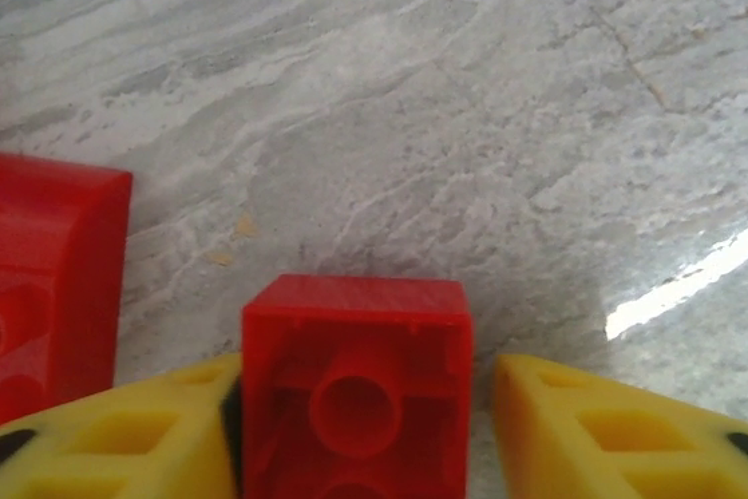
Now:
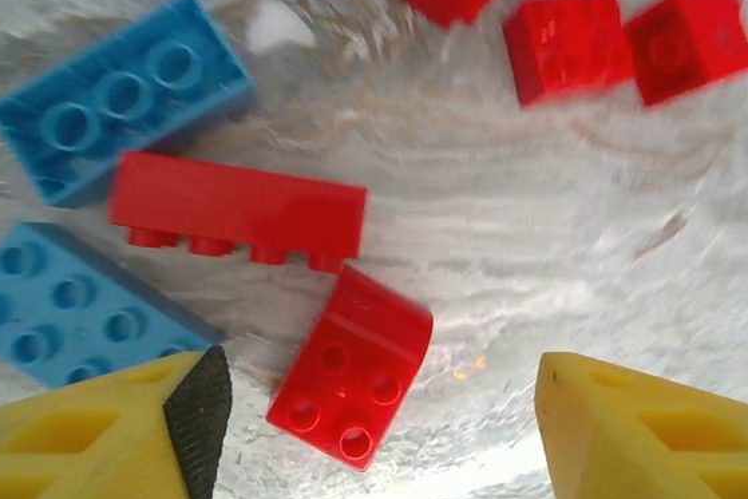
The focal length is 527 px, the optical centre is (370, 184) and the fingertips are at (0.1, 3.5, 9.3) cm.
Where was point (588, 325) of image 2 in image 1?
[413, 92]
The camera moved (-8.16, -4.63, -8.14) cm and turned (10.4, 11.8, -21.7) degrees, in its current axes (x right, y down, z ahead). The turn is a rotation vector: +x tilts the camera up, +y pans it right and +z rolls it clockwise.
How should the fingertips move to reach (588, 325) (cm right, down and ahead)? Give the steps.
Match in image 1: (413, 92)
Lens distortion: small
Without the rotation = (413, 92) rotated by (-10.4, -11.8, 21.7) degrees = (319, 188)
Shift in x = 319 - 588 = -269 px
Pixels from centre = 319 - 370 = -51 px
Depth = (focal length · move right - pixels from centre · move ahead) / shift = (527 · (-8.16) - (-51) · (-8.14)) / (-269) = (-4300.32 - 415.14) / (-269) = -4715.46 / (-269) = 17.5 cm
Right of the camera = (x - centre x) · depth / focal length = (588 - 370) · 17.5 / 527 = 7.2 cm
Down from the camera = (y - centre y) · depth / focal length = (325 - 184) · 17.5 / 527 = 4.7 cm
From the fingertips = (right, down, depth) - fingertips = (7.2, 4.7, 17.5) - (0.1, 3.5, 9.3) = (7.1, 1.2, 8.2) cm
Is that point where the fingertips would close? no
